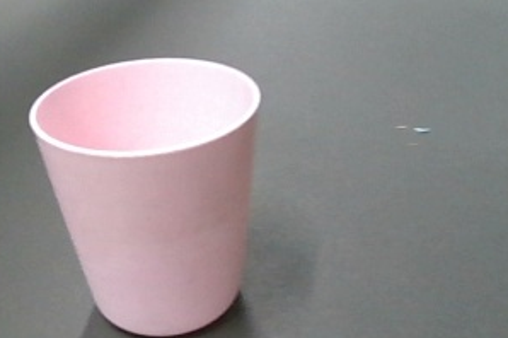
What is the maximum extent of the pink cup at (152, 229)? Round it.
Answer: About 10cm.
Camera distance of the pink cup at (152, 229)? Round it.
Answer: About 21cm.
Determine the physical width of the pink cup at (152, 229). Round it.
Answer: About 6cm.
